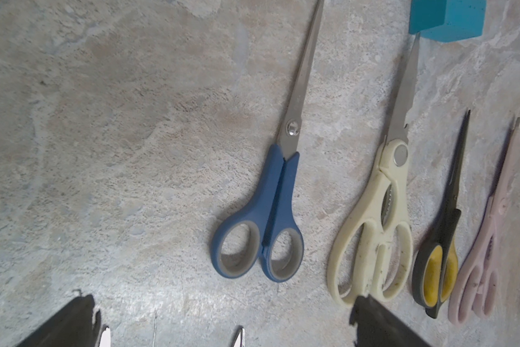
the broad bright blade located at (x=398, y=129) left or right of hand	right
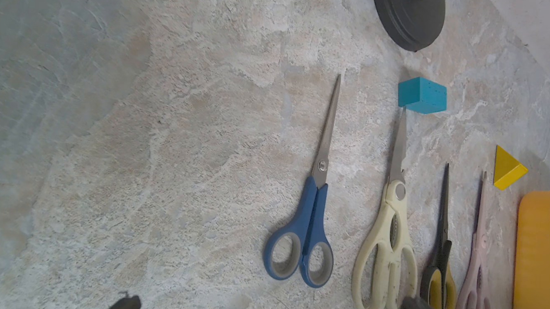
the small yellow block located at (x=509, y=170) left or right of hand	right
